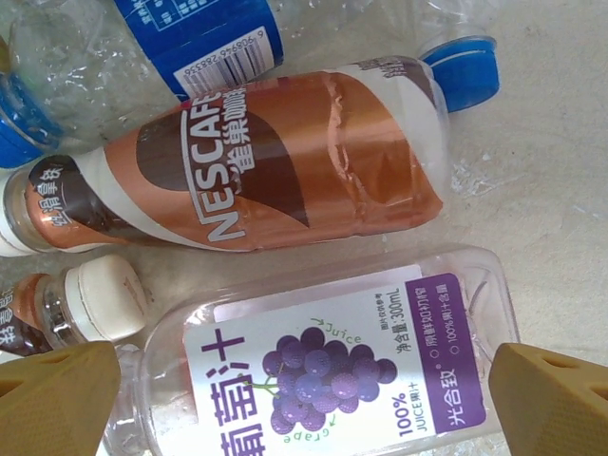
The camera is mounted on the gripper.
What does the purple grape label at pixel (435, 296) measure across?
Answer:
1.8 cm
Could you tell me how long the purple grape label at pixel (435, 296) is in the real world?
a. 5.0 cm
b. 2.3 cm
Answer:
a
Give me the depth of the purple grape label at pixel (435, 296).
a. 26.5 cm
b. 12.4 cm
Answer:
b
